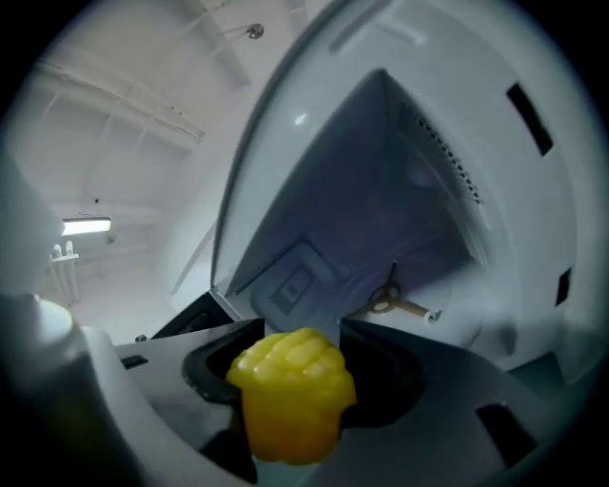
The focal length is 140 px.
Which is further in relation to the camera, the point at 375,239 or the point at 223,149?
the point at 223,149

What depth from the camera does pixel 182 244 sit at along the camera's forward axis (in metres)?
1.999

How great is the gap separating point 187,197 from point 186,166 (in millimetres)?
510

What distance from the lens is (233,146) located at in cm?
166.7

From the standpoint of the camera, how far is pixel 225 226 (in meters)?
0.104

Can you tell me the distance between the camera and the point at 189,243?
6.481ft

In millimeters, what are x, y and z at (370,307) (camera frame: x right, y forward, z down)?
(110, 217, 100)

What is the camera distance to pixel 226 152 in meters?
1.686

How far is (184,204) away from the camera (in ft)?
6.089

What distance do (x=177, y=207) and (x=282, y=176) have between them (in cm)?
282.6

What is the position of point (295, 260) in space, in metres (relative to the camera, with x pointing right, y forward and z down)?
(-0.023, 0.372, 0.033)

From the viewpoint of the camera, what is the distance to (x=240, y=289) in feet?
0.760

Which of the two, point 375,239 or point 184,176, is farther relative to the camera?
point 184,176

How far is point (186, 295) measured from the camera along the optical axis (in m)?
2.397

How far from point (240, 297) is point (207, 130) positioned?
8.931 feet

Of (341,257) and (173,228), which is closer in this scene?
(341,257)

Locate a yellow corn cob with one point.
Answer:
(290, 404)

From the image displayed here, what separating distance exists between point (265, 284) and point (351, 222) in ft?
0.764
